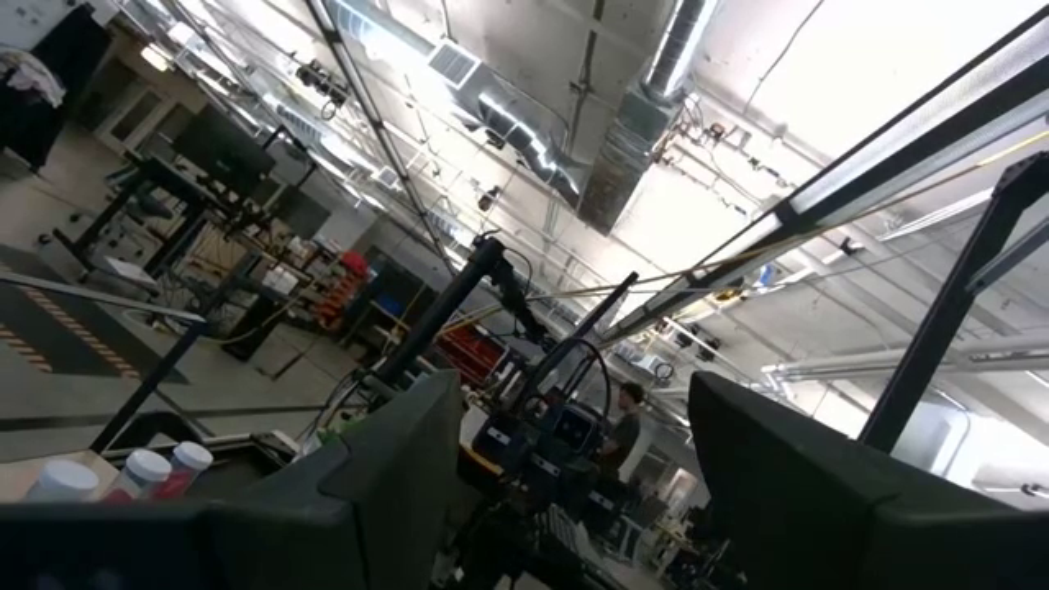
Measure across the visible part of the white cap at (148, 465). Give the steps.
True size ≈ 2.6 cm
Edge pixels: (129, 456), (167, 475)
Apparent size = √((167 − 129)² + (475 − 456)²) = 42 px
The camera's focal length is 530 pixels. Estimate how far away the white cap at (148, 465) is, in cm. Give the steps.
Depth = focal length × true size ÷ apparent size = 530 × 2.6 ÷ 42 = 32.8 cm
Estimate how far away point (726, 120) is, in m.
2.516
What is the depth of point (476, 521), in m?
0.747
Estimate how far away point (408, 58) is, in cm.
319.5
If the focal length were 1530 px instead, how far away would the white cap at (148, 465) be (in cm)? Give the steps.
Depth = focal length × true size ÷ apparent size = 1530 × 2.6 ÷ 42 = 94.7 cm
